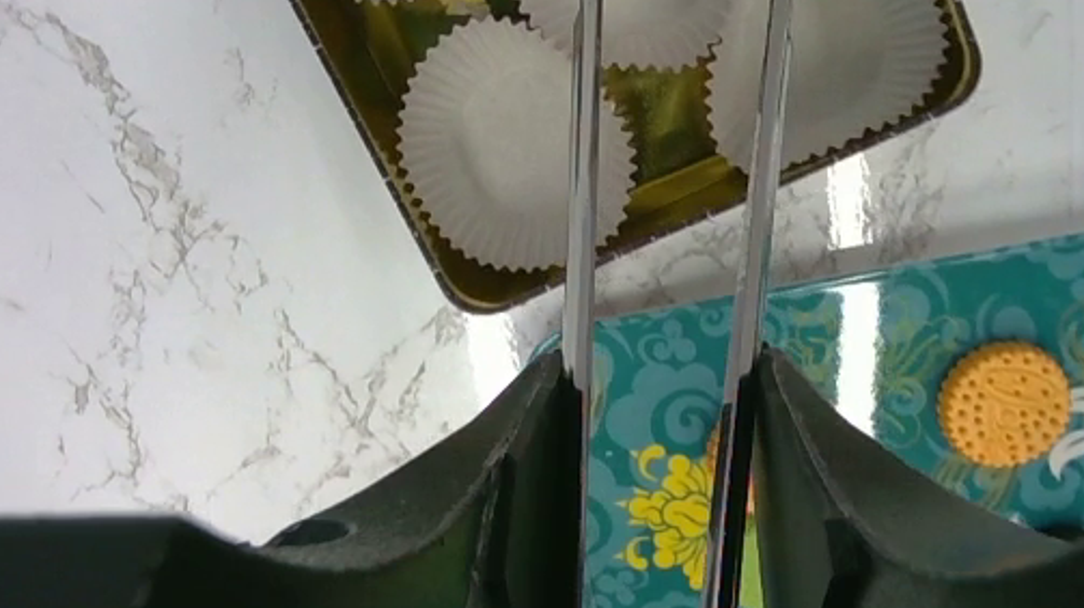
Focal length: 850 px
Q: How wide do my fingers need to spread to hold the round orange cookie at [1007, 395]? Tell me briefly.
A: It measures about 5cm.
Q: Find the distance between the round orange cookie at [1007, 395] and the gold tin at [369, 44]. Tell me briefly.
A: That's roughly 25cm.
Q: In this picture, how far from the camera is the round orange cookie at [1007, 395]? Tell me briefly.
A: Its depth is about 31cm.
